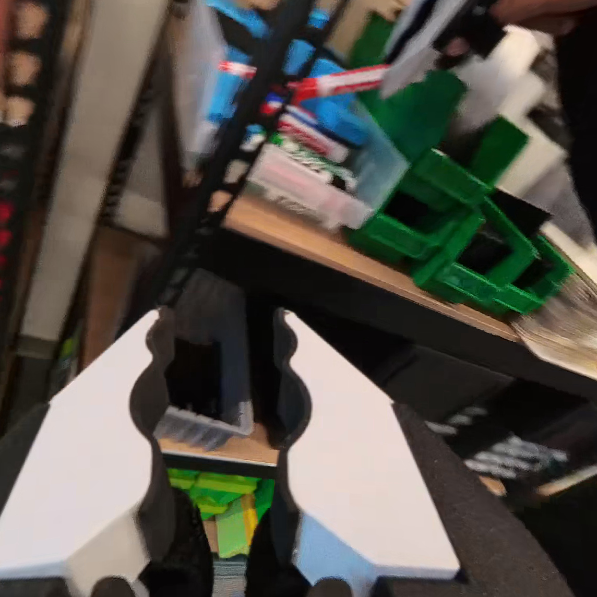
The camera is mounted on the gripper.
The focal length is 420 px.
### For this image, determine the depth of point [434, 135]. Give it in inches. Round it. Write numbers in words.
Eighteen inches.

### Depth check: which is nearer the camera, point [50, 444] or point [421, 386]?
Point [50, 444].

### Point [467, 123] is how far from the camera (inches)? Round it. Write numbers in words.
Twenty-one inches.

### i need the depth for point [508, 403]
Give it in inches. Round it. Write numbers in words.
Forty-two inches.

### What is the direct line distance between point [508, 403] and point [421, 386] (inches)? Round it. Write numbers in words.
Seventeen inches.

